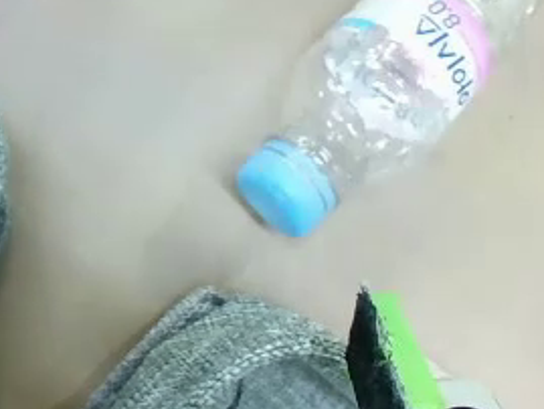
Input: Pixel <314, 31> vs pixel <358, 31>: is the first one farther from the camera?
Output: yes
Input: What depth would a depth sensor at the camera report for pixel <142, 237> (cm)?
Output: Pixel <142, 237> sits about 25.9 cm away.
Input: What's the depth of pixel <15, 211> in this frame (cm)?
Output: Close to 24.4 cm.
